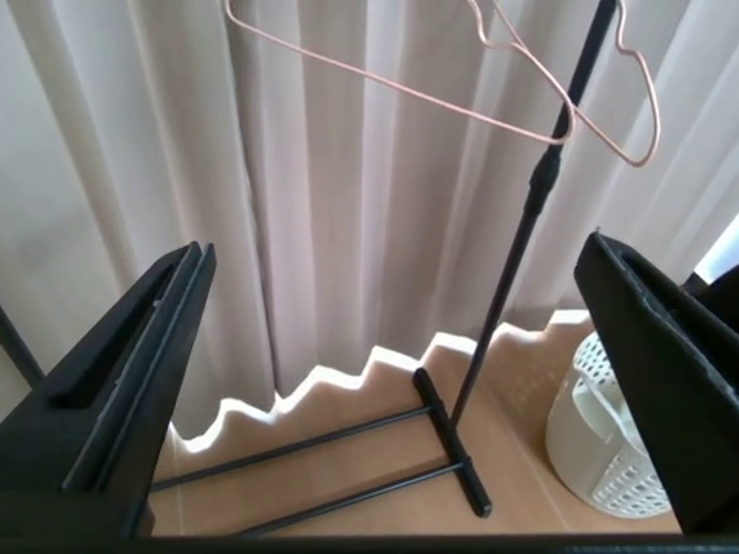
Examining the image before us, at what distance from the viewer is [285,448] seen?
1.253m

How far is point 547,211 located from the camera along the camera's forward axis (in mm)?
1208

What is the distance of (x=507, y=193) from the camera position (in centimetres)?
111.3

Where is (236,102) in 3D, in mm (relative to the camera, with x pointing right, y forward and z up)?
(-196, 736, 258)

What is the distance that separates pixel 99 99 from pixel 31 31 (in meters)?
0.101

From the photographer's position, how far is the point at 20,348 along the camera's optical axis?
0.630m

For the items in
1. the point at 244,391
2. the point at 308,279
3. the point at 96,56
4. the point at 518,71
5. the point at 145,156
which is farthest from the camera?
the point at 244,391

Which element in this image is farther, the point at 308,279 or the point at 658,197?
the point at 658,197

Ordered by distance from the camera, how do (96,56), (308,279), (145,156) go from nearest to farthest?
(96,56) < (145,156) < (308,279)

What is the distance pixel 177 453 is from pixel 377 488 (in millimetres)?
502

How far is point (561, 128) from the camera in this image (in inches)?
26.87

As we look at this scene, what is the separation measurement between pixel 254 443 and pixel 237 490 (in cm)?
12.0

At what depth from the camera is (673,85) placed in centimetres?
102.0

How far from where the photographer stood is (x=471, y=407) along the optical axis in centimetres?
139.2

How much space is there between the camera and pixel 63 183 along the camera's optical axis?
73.5 cm

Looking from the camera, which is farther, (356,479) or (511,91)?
(356,479)

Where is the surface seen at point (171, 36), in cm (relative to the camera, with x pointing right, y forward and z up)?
(-25.8, 64.9, 31.5)

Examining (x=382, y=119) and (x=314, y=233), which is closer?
(x=382, y=119)

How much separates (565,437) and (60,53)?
1185 millimetres

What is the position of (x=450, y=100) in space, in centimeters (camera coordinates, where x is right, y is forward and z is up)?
(13.7, 86.3, 30.2)

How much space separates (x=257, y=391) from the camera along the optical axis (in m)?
1.254

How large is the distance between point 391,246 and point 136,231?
1.753 feet

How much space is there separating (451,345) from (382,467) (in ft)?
1.428
